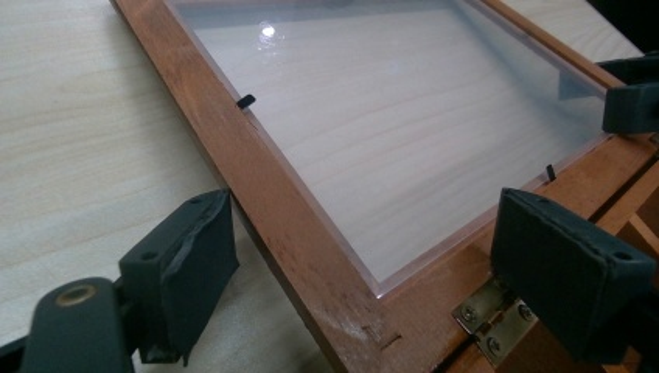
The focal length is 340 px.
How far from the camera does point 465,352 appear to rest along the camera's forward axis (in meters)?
0.073

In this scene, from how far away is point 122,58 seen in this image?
146mm

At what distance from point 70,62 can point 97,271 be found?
0.089 m

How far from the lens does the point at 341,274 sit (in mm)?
79

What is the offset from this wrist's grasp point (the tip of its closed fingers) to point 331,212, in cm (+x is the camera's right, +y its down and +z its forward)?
(-0.9, 0.3, 3.2)

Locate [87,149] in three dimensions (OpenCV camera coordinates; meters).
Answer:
(-0.089, -0.014, 0.123)

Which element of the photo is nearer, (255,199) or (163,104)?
(255,199)

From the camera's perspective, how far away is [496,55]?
0.265 m

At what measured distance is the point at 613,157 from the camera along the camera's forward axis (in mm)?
154

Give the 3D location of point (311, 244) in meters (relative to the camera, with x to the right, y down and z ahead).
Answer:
(-0.004, 0.014, 0.082)

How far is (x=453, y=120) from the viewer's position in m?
0.206

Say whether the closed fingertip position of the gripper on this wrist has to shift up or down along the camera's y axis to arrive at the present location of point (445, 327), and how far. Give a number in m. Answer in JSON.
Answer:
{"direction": "down", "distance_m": 0.024}

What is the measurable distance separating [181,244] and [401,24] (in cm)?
22.7

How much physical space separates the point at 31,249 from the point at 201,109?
68 millimetres

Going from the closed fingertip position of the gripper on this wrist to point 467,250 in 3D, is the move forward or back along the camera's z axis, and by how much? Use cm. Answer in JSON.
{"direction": "back", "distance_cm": 2.1}

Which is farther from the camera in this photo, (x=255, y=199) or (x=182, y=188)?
(x=182, y=188)

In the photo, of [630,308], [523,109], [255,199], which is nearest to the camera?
[630,308]

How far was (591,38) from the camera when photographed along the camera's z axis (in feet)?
1.178

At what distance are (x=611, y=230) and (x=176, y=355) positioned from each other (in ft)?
0.423

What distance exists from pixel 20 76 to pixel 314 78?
4.84 inches

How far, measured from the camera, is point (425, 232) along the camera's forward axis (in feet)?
0.517

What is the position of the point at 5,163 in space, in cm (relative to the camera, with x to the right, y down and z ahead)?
(-10.8, -0.8, 11.2)

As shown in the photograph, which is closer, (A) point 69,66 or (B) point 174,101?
(B) point 174,101

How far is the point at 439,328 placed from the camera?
0.248 ft

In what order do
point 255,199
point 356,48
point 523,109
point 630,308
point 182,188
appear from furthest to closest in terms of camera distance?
point 523,109 → point 356,48 → point 182,188 → point 255,199 → point 630,308

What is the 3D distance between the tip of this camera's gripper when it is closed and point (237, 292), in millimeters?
51

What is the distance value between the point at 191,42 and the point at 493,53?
236 millimetres
